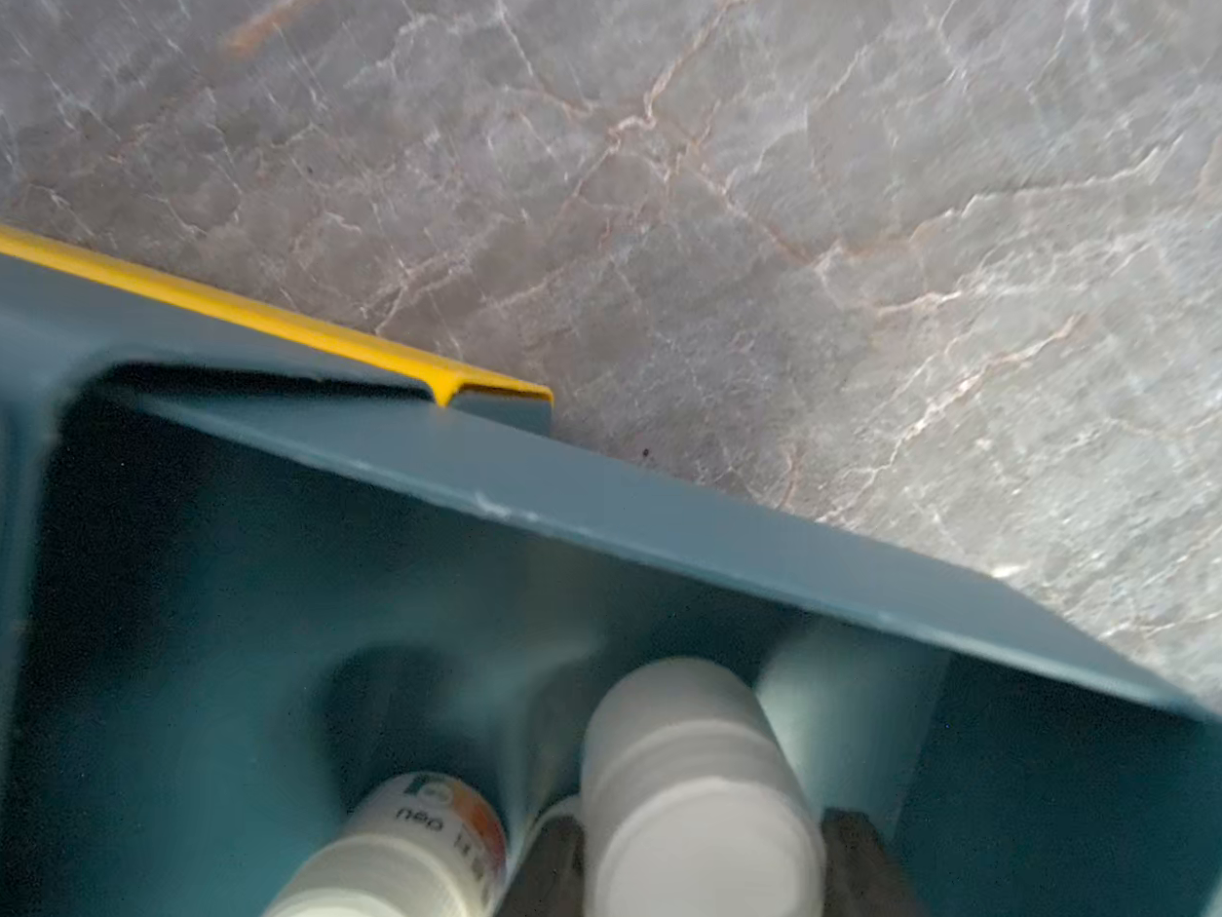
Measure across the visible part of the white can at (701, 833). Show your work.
Actual size ~ 2.9 cm
Endpoints: (586, 838), (817, 829)
Size in pixels = sqrt((817 - 586)**2 + (838 - 829)**2) = 231 px
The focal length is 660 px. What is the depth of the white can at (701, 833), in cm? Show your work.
Depth = focal length * actual size / size in pixels = 660 * 2.9 / 231 = 8.3 cm
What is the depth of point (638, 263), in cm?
19.9
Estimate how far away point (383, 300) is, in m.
0.21
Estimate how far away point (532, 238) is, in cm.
20.2
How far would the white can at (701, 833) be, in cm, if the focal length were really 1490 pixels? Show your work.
Depth = focal length * actual size / size in pixels = 1490 * 2.9 / 231 = 18.7 cm
